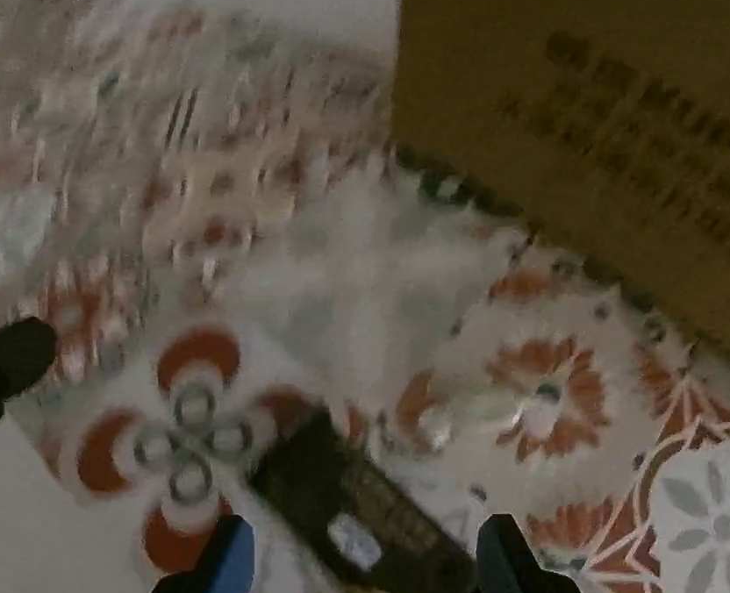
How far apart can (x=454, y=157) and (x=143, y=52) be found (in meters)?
0.27

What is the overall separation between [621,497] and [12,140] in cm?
40.6

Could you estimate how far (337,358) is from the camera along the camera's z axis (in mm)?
205

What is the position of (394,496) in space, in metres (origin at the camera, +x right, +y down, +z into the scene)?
(0.010, 0.064, 0.165)

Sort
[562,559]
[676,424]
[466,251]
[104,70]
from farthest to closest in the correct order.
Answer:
[104,70] > [466,251] > [676,424] > [562,559]

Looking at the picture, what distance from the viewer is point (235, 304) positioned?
0.721ft

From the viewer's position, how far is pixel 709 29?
0.12 metres

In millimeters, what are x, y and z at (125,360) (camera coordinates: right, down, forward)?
(-98, 24, 206)

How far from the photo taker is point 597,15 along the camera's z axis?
0.15m

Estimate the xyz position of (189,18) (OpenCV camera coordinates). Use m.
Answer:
(-0.139, -0.230, 0.383)

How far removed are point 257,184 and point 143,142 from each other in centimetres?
8.7

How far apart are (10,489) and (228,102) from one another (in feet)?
0.79

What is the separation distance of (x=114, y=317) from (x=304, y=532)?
126 mm

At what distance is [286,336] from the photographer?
21.1 centimetres

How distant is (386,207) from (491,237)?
0.05m

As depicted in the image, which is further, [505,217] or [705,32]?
[505,217]

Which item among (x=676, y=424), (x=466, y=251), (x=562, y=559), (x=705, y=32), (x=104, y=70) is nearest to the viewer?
(x=705, y=32)

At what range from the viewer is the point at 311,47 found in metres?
0.34

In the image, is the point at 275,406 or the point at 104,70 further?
the point at 104,70

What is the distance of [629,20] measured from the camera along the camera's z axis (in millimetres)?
143

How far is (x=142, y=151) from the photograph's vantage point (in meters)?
0.28

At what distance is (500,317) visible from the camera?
214 millimetres
